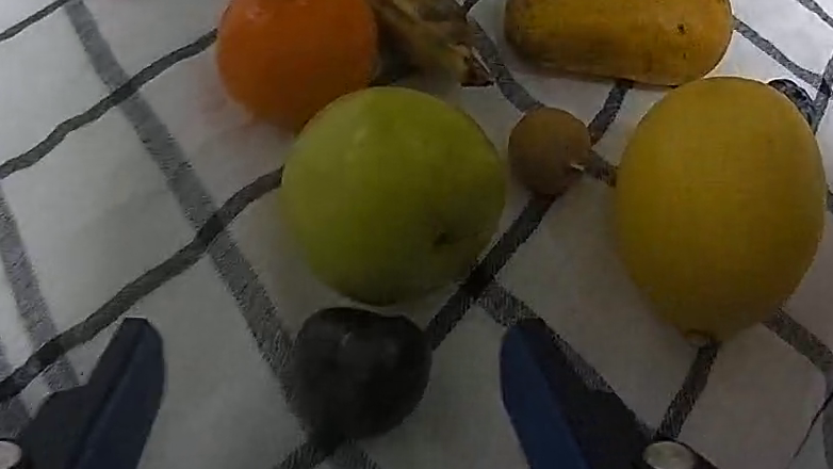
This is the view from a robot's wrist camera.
**Question:** If the mango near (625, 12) were used as a stand-in for the size of the small brown fruit near (549, 142), would that overestimate or underestimate the size of the small brown fruit near (549, 142)?
**Answer:** overestimate

**Question:** If a person described the green apple as being to the left of the small brown fruit near (549, 142) here, did they make an error?
**Answer:** no

**Question:** If this photo is mirrored horizontally, which side of the green apple will the mango be on, right or left?
**Answer:** left

**Question:** If each were laid down on its own shelf, which would need the shorter shelf, the small brown fruit near (549, 142) or the green apple?
**Answer:** the small brown fruit

